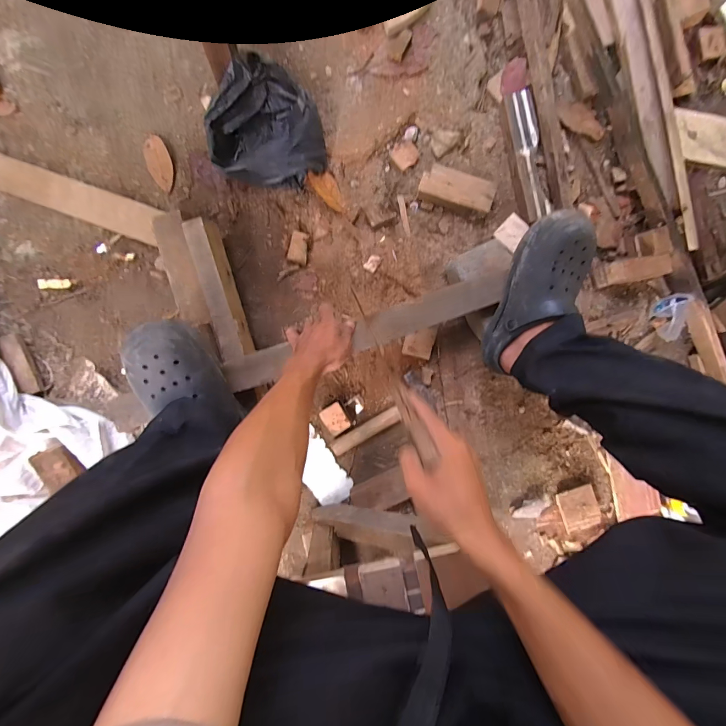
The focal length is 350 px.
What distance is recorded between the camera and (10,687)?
0.508 feet

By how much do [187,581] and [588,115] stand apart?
3.182ft

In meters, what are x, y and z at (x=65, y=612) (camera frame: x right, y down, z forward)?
(-0.161, 0.135, 0.192)

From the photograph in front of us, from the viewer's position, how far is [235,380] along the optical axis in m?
0.571

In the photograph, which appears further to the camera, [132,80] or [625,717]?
[132,80]

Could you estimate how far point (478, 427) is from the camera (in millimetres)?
722

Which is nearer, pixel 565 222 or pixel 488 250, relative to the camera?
pixel 565 222

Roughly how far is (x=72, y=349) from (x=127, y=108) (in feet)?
1.495

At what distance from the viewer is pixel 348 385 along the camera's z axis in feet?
2.326

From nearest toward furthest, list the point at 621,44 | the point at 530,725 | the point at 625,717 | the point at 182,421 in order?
the point at 625,717 → the point at 530,725 → the point at 182,421 → the point at 621,44

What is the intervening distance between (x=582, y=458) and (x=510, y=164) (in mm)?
618

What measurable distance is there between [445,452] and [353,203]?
547 mm

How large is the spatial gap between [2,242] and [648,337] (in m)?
1.257

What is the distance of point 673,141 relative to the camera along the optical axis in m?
0.675

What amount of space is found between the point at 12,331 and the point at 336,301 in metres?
0.586

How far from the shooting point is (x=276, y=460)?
298mm

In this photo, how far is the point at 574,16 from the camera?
25.81 inches

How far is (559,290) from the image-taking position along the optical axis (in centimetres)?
53.2

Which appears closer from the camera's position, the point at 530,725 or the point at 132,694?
the point at 132,694

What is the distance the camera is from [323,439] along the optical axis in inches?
28.07

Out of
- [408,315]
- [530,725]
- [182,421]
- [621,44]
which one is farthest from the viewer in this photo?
[621,44]

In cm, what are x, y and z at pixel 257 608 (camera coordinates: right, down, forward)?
(-6.5, 15.1, 21.8)

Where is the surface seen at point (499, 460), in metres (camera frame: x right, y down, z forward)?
(0.281, 0.199, 0.729)
